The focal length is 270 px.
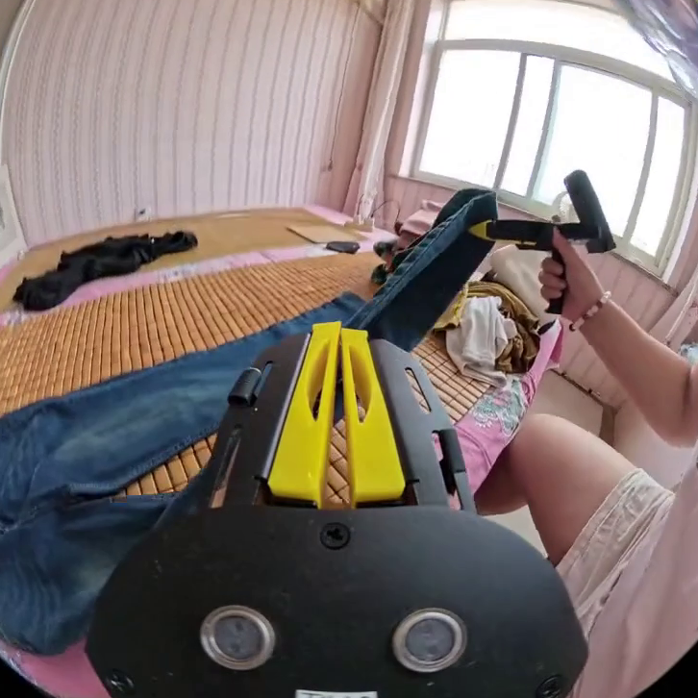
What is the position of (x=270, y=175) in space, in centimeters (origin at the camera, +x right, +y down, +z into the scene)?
(-53.8, -117.4, 156.2)

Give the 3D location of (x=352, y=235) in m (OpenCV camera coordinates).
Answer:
(0.019, -0.585, 1.317)

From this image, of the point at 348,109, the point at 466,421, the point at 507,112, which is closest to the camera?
the point at 466,421

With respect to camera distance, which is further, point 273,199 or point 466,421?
point 273,199

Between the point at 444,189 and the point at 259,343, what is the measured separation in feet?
5.69

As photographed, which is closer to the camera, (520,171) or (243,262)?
(243,262)

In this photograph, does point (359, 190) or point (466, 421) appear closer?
point (466, 421)

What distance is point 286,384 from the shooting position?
0.296ft

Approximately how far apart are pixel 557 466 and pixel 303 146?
2.14 metres

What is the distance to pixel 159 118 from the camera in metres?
0.91

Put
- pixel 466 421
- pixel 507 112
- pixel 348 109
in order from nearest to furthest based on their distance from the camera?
pixel 466 421 < pixel 507 112 < pixel 348 109

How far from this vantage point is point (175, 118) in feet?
3.17

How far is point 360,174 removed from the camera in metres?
1.84

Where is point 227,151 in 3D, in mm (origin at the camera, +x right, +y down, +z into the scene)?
(-756, -1202, 1286)

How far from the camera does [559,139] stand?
1007 millimetres

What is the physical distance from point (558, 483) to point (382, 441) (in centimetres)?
45.3

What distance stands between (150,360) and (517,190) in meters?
2.04

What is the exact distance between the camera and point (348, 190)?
6.427 ft

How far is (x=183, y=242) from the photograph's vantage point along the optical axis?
2.907 feet

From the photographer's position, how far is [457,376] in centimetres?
55.3

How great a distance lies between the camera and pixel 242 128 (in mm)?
1247

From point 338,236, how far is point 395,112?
1305 mm

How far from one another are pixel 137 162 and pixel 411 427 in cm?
182.1
